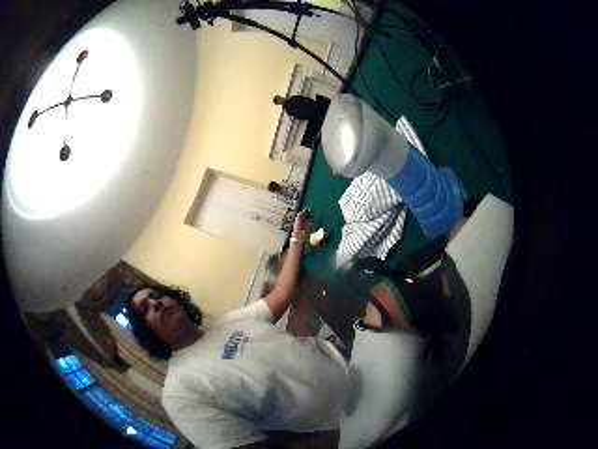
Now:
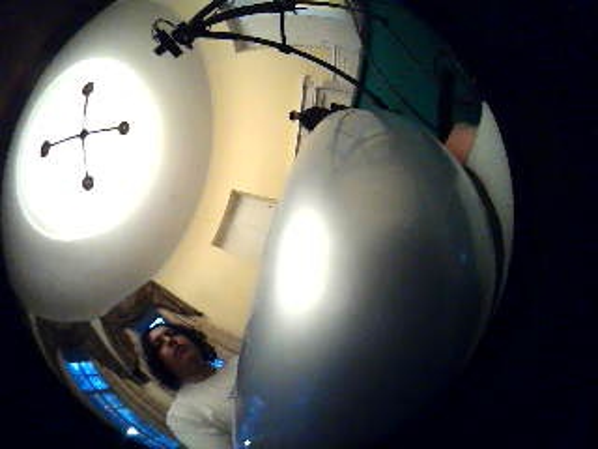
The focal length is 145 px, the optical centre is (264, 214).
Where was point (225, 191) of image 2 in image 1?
[199, 169]
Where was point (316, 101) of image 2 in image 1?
[302, 90]
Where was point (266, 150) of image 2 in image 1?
[245, 131]
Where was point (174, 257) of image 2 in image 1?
[145, 235]
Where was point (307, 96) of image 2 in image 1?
[294, 84]
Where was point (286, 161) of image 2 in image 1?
[266, 143]
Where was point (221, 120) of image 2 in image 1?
[203, 96]
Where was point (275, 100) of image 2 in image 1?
[262, 83]
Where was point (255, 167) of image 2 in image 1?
[232, 147]
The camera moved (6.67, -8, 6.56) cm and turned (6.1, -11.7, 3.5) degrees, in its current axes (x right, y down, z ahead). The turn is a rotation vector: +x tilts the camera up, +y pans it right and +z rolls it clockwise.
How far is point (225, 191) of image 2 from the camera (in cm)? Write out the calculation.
In image 1: (199, 169)
Lens distortion: small
Corrected for the turn = (199, 169) rotated by (-6.1, 11.7, -3.5) degrees = (231, 191)
Disparity in x = 231 - 225 = 6 px, too small to triangulate
Estimated depth ≈ 380.7 cm
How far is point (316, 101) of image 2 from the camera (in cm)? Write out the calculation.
In image 1: (302, 90)
Lens distortion: too large to triangulate
Estimated depth ≈ 215.4 cm
